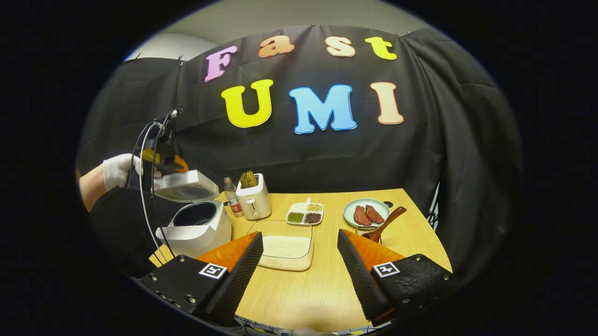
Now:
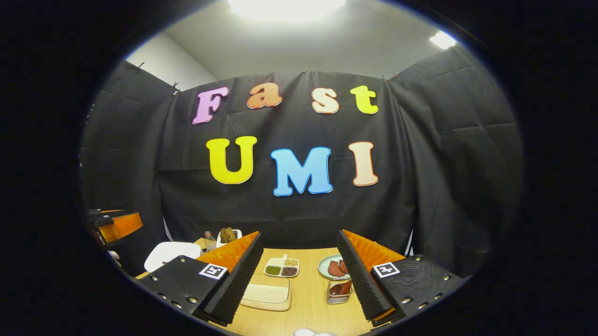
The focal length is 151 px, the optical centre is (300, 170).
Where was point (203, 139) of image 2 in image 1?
[217, 91]
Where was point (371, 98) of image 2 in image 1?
[387, 47]
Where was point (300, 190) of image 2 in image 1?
[322, 127]
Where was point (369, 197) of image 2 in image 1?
[395, 138]
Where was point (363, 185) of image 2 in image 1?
[388, 123]
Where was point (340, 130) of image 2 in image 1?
[360, 72]
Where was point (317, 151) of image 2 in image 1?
[338, 88]
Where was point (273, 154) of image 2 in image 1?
[291, 93]
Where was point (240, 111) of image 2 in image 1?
[252, 61]
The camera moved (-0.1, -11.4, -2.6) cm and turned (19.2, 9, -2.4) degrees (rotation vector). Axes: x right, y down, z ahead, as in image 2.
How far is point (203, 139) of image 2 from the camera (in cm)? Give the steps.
Same point in image 1: (217, 91)
Lens distortion: too large to triangulate
Estimated depth ≈ 85.4 cm
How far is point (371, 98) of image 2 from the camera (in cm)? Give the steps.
Same point in image 1: (387, 47)
Lens distortion: too large to triangulate
Estimated depth ≈ 97.2 cm
